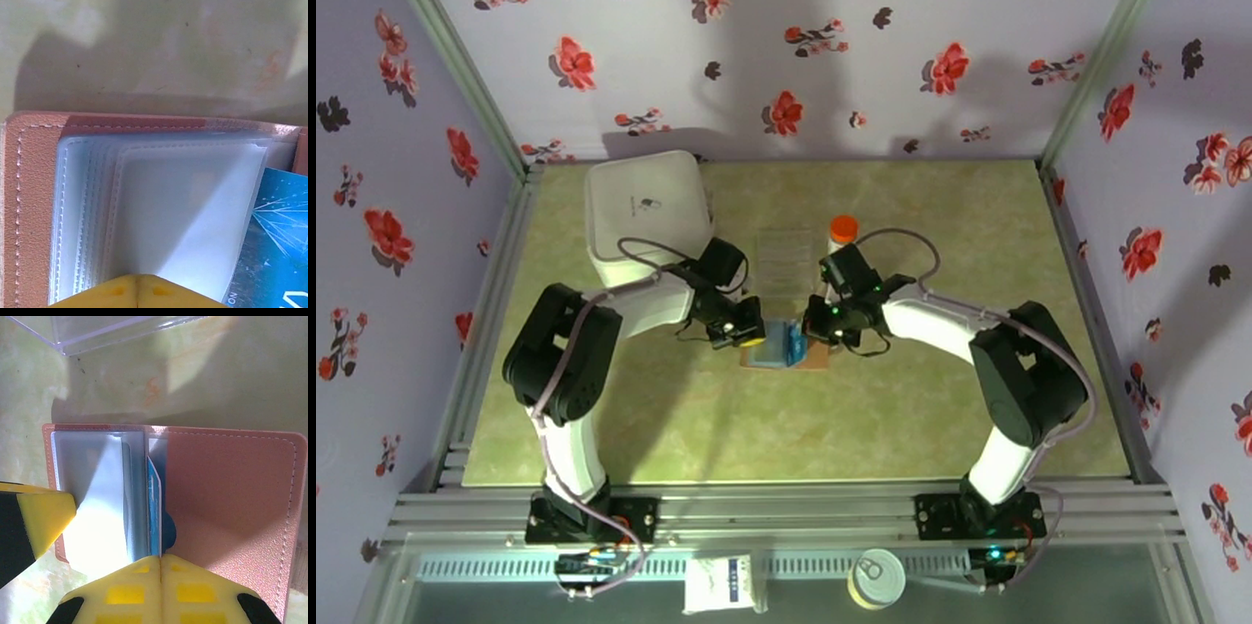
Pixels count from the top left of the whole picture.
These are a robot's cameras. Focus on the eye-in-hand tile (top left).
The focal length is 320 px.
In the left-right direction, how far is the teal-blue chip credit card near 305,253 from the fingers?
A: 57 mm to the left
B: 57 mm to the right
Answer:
B
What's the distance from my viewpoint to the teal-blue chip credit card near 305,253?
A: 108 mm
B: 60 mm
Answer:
A
